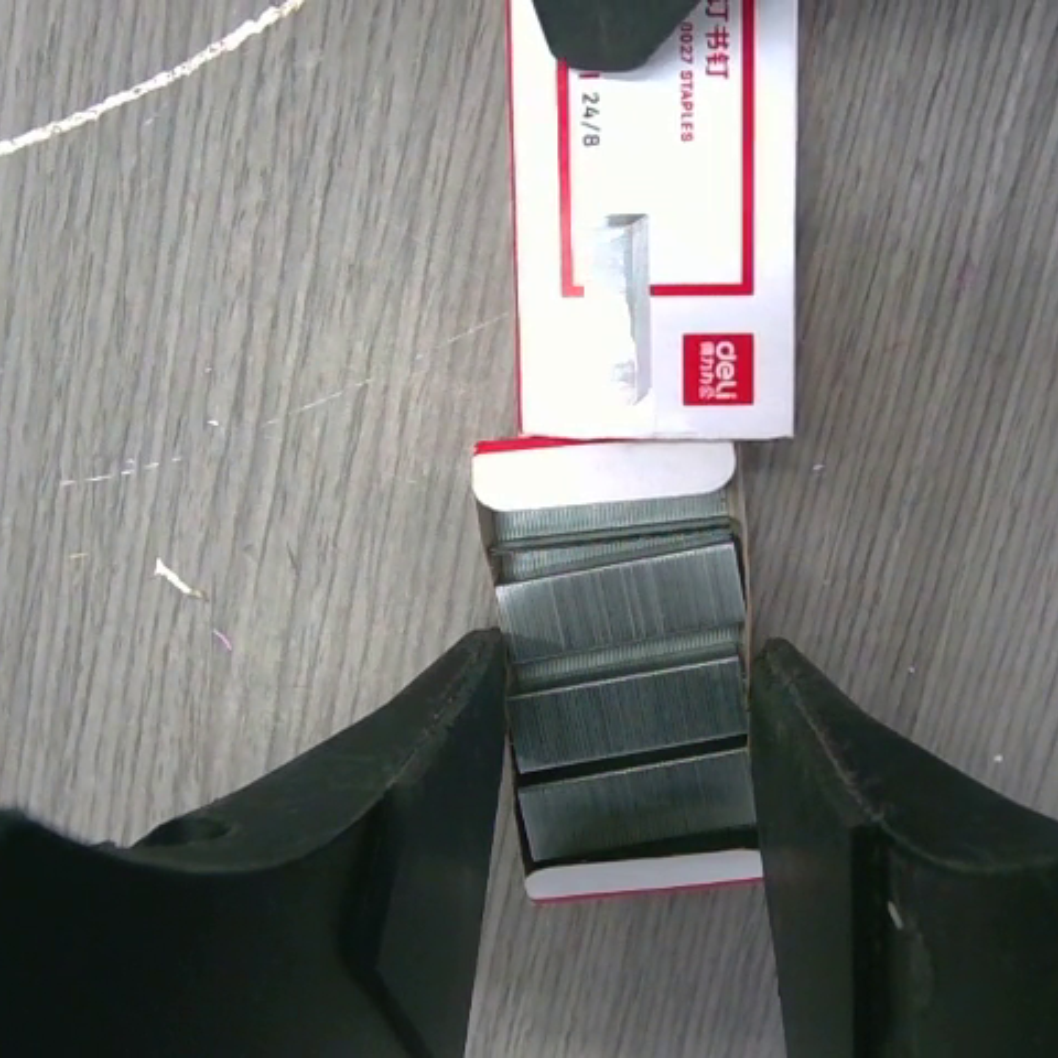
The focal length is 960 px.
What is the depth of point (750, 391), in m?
0.13
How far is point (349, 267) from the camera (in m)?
0.14
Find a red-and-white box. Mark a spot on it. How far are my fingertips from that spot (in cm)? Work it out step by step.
Where the fingertips would meet: at (623, 656), depth ≈ 14.9 cm
Red-and-white box: at (657, 144), depth ≈ 12.9 cm
Forward = object depth - fingertip depth = 12.9 - 14.9 = -2.0 cm
Right of the fingertips ≈ 0.5 cm
Down from the fingertips ≈ -7.2 cm
Total distance = sqrt(forward^2 + right^2 + down^2) = sqrt((-2.0)^2 + 0.5^2 + (-7.2)^2) = 7.5 cm
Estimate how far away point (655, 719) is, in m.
0.14
